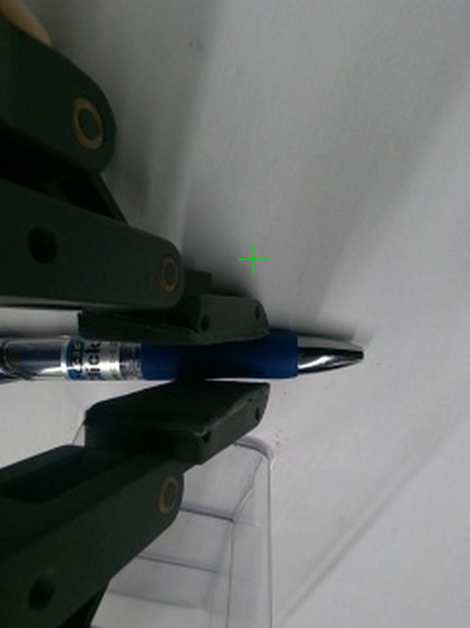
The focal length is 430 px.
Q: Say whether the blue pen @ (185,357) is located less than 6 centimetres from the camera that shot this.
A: nope
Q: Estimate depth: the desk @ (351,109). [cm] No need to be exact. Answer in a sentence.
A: It's roughly 8 centimetres from the lens.
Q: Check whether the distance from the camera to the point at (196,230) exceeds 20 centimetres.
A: nope
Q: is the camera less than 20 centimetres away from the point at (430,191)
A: yep
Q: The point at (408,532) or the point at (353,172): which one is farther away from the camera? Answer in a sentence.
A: The point at (408,532) is more distant.
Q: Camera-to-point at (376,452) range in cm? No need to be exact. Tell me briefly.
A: Depth: 13 centimetres.
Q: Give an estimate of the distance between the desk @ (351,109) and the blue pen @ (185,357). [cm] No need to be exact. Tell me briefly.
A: About 6 centimetres apart.
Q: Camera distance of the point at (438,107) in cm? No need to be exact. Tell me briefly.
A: Roughly 8 centimetres.
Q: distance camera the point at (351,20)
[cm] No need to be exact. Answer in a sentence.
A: It's about 7 centimetres away.
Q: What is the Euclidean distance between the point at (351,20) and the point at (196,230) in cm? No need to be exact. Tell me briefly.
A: Roughly 5 centimetres.
